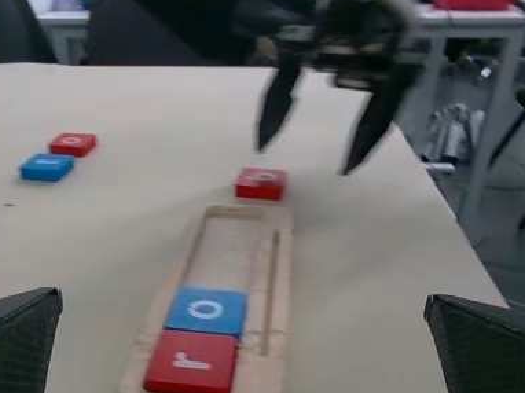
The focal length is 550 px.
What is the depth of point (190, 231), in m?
0.315
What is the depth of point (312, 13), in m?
0.309
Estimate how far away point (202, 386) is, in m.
0.203
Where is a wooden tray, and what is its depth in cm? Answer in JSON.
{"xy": [227, 249], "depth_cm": 30.3}
